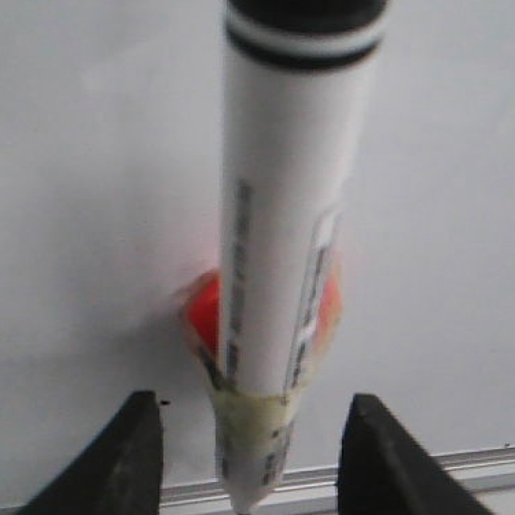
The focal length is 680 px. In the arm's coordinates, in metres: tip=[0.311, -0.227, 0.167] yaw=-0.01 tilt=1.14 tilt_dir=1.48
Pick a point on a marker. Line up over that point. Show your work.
Marker: pixel (284, 221)
Going straight down, the gripper lands at: (255, 441)
Error right in the picture ≈ -0.009 m (measured parallel to the ground, though from here the point appears right of the landing spot)
Error up in the picture ≈ -0.004 m
Picture right, in the arm's axes = (cos(yaw), sin(yaw)) = (cos(-0.01), sin(-0.01)) = (1.000, -0.010)
Picture up, in the arm's axes = (-sin(yaw), cos(yaw)) = (0.010, 1.000)
Move = error right * picture right + error up * picture up = -0.009 * (1.000, -0.010) + (-0.004) * (0.010, 1.000) = (-0.009, -0.004) m
New position = tip + move = (0.311, -0.227) + (-0.009, -0.004) = (0.302, -0.231) m
Distance to move = sqrt((-0.009)^2 + (-0.004)^2) = 0.010 m
Lined up before moving (within 0.02 m)? 0.010 < 0.02, so yes
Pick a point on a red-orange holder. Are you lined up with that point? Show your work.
Red-orange holder: pixel (199, 315)
Going straight down, the gripper lands at: (255, 441)
Error right in the picture ≈ -0.013 m
Error up in the picture ≈ 0.018 m
Picture right, in the arm's axes = (cos(yaw), sin(yaw)) = (cos(-0.01), sin(-0.01)) = (1.000, -0.010)
Picture up, in the arm's axes = (-sin(yaw), cos(yaw)) = (0.010, 1.000)
Move = error right * picture right + error up * picture up = -0.013 * (1.000, -0.010) + 0.018 * (0.010, 1.000) = (-0.013, 0.018) m
New position = tip + move = (0.311, -0.227) + (-0.013, 0.018) = (0.298, -0.209) m
Distance to move = sqrt((-0.013)^2 + 0.018^2) = 0.022 m
Lined up (within 0.02 m)? 0.022 >= 0.02, so no
